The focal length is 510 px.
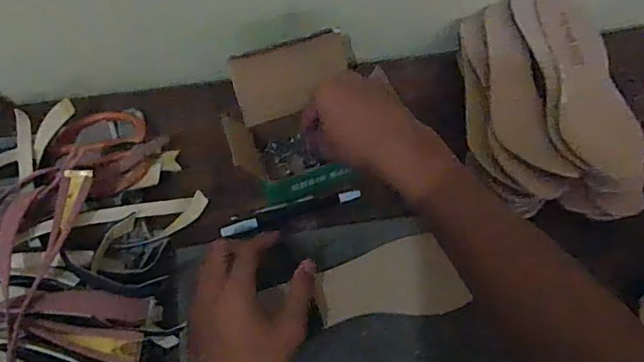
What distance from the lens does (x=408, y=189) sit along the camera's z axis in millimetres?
401

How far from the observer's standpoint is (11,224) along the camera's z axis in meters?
0.395

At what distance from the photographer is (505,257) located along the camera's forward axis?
358 mm

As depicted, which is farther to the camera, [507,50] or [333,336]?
[507,50]

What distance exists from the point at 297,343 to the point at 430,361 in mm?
130

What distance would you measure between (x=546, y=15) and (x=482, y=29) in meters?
0.064

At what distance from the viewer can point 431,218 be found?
39.0 centimetres

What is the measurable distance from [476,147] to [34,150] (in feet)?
1.418

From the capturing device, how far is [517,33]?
1.869 feet

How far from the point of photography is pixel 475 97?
553 mm

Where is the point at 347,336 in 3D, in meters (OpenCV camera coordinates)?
(0.023, 0.140, 0.452)

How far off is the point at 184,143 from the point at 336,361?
28.1 centimetres

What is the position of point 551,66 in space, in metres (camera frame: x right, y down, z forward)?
(0.235, -0.116, 0.550)

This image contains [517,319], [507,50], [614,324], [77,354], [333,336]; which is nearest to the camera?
[614,324]

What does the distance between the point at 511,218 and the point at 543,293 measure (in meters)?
0.054

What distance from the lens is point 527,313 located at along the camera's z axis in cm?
34.7

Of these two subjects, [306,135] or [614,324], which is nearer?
[614,324]

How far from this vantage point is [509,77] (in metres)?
0.555

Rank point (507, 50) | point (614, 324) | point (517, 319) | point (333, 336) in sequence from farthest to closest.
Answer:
point (507, 50) > point (333, 336) > point (517, 319) > point (614, 324)

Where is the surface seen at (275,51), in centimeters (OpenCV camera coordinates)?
(-4.4, -12.1, 48.7)

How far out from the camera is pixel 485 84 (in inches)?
21.89

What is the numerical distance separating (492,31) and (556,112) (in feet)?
0.374
